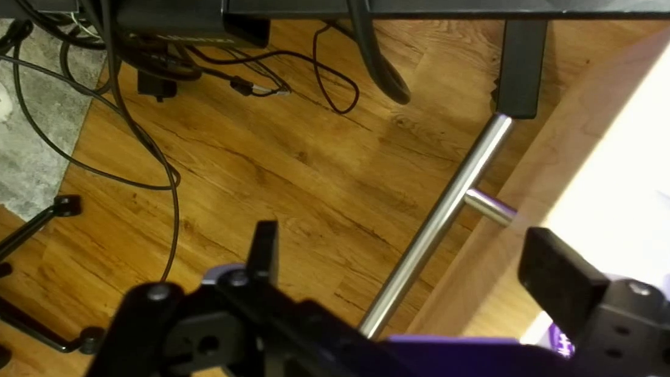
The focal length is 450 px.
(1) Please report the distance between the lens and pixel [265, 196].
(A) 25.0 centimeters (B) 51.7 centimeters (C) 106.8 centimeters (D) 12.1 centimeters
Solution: (C)
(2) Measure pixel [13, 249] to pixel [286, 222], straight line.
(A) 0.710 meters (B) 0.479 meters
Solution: (A)
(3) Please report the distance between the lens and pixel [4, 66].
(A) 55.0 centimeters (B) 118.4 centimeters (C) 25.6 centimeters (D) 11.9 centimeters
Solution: (B)
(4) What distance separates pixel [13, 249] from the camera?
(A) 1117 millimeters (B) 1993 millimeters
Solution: (A)
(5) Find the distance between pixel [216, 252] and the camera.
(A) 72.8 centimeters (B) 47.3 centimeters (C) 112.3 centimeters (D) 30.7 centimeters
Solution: (C)
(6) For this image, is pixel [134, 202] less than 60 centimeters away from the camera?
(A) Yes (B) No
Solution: (B)
